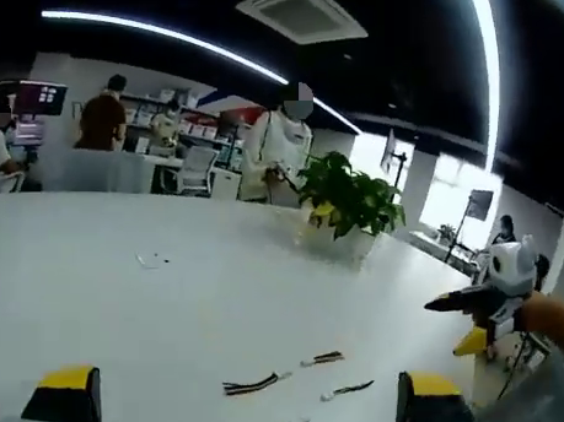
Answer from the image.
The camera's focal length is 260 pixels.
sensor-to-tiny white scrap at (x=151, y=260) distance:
44.8 centimeters
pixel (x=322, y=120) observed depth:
573.6 centimeters
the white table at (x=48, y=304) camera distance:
22.2 centimeters
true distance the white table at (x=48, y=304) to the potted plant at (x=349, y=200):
78.2 centimeters
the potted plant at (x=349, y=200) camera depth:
79.0 centimeters
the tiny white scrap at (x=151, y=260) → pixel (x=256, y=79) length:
548.5 centimeters
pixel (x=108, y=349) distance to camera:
20.9 centimeters
